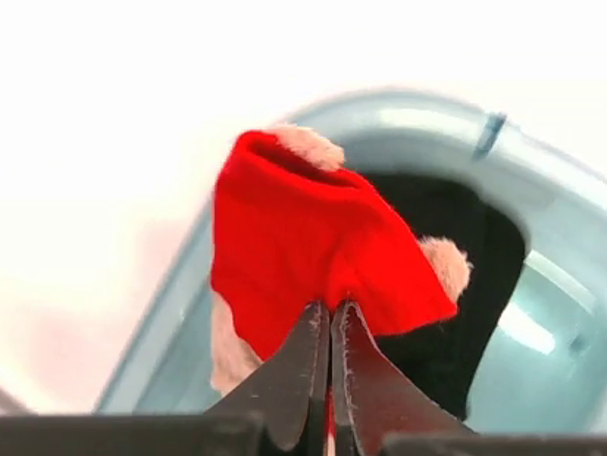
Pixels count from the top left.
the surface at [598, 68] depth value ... 11.0 inches
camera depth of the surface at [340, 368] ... 3.9 inches
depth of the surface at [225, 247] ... 6.1 inches
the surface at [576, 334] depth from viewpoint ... 11.5 inches
